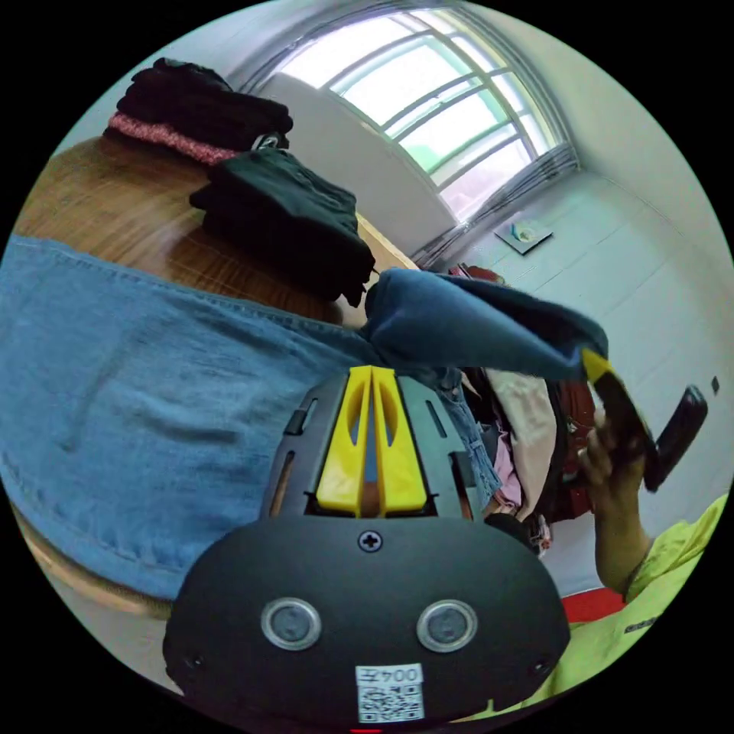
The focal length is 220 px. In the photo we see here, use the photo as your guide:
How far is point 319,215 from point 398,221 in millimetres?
2685

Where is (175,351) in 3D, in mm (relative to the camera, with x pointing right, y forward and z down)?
(-200, 169, -23)

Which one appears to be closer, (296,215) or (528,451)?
(296,215)

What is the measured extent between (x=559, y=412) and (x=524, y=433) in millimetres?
303

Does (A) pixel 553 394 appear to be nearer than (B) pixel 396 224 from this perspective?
Yes

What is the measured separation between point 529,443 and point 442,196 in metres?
3.113

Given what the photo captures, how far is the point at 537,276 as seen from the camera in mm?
1895

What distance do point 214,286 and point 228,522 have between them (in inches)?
11.95

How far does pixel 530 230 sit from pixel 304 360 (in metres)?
3.363

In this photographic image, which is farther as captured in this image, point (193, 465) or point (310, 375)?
point (310, 375)

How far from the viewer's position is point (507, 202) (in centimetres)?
207.1

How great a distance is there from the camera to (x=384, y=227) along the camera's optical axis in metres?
2.421

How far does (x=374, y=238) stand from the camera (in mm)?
1367

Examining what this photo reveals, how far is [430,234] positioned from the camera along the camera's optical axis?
2594 mm

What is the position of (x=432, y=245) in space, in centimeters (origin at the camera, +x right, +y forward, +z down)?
(92.5, 272.4, -184.0)

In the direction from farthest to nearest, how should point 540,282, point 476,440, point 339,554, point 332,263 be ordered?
point 540,282 → point 476,440 → point 332,263 → point 339,554

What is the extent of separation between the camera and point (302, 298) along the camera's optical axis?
0.397m

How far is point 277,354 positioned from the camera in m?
0.261

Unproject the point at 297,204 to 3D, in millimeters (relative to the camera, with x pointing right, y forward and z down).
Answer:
(-130, 307, -306)

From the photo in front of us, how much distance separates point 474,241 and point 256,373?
3.575m

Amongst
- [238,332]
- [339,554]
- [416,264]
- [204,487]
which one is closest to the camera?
[339,554]

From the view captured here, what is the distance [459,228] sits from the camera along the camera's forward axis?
98.18 inches

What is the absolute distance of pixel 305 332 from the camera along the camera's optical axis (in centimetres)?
31.1
